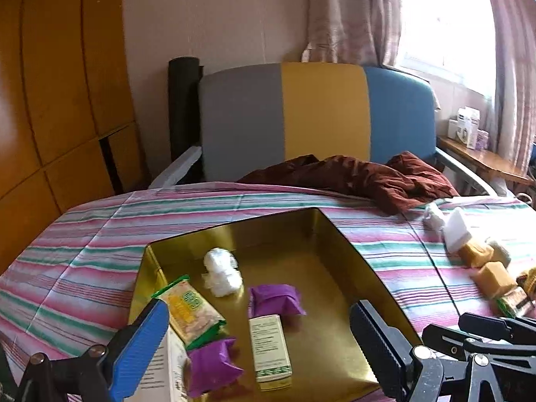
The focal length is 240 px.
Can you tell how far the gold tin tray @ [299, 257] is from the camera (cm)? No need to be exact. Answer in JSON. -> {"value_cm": 37}
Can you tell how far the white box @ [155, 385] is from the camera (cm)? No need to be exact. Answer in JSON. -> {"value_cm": 16}
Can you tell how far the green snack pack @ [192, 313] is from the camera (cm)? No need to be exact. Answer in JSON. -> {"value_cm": 27}
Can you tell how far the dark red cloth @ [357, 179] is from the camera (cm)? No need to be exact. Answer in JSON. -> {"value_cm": 48}
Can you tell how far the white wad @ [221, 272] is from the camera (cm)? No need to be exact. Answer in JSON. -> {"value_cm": 31}
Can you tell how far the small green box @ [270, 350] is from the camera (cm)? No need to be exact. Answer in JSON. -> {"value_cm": 21}
